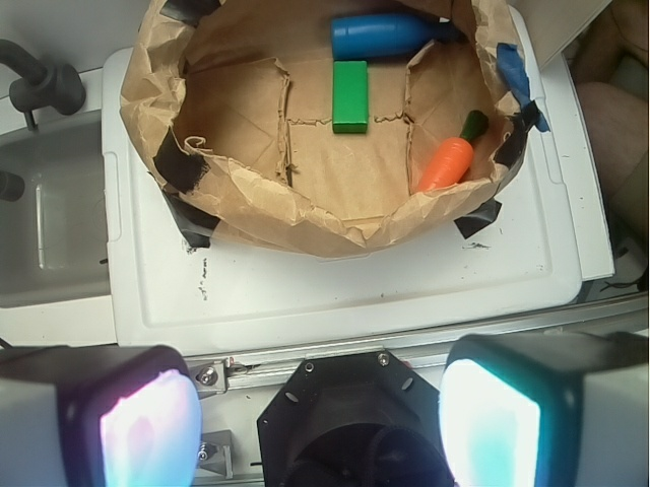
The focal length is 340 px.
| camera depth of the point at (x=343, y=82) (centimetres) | 29.2 |
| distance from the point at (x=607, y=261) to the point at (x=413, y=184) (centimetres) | 20.9 |
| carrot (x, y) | (x=447, y=162) |
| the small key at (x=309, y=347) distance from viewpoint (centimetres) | No small key in this image |
